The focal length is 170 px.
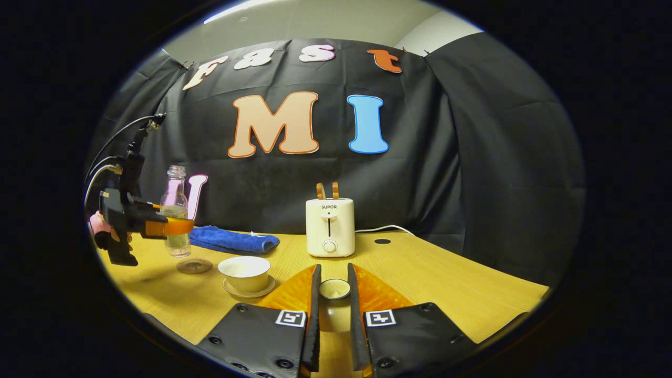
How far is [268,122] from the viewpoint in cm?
61.2

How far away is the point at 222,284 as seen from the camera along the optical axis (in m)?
0.230

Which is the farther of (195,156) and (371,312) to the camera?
(195,156)

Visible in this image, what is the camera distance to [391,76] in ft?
2.236

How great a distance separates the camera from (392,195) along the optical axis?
70.0cm

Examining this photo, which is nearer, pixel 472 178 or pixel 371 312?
pixel 371 312

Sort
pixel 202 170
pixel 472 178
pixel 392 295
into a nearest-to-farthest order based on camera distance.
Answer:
1. pixel 392 295
2. pixel 472 178
3. pixel 202 170

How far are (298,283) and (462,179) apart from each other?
850 millimetres

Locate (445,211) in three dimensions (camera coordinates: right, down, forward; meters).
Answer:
(0.538, 0.101, 0.700)

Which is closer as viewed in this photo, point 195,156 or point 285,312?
point 285,312

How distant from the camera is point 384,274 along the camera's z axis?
32.2 centimetres

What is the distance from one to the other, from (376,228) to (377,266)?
0.358 metres

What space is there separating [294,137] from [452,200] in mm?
804

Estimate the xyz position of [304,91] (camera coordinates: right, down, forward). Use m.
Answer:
(-0.146, -0.522, 0.625)

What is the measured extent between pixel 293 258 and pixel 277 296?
0.383 m

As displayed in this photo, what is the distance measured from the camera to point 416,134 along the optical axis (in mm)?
680

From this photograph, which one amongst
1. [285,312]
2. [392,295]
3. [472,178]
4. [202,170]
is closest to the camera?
[285,312]

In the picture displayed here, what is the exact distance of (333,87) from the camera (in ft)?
2.114

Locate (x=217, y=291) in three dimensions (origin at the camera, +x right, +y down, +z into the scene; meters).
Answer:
(-0.221, 0.207, 0.201)

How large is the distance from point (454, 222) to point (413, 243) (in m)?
0.345

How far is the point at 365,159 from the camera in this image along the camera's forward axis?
0.700 metres

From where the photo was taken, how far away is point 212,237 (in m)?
0.451

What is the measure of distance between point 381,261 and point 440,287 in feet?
0.639
